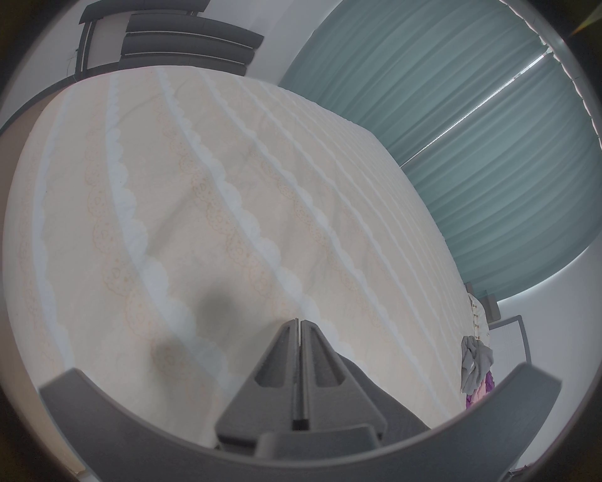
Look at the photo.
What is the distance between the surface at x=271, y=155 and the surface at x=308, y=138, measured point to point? 0.128 metres
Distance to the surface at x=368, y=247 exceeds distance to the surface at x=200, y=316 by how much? 0.136 metres
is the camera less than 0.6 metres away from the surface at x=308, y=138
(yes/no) yes
